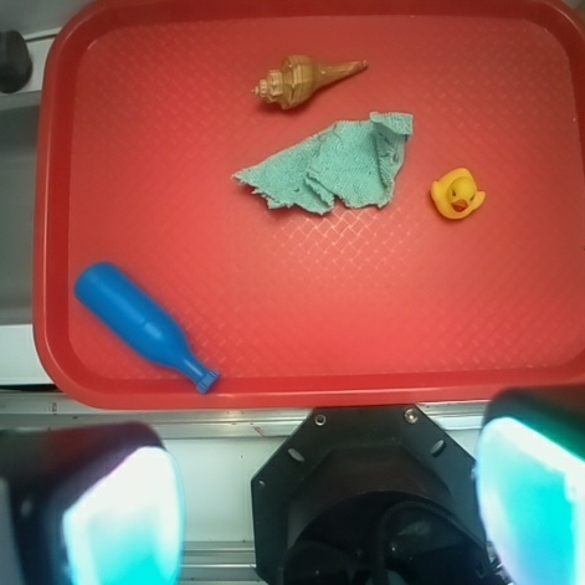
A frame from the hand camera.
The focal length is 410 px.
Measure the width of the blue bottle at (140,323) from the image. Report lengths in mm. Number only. 31
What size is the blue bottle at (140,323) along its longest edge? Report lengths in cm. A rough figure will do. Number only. 11
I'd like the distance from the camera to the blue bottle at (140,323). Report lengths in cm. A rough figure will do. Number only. 26
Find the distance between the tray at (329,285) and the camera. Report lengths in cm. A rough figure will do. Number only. 28
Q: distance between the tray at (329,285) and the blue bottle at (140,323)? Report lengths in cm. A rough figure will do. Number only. 12
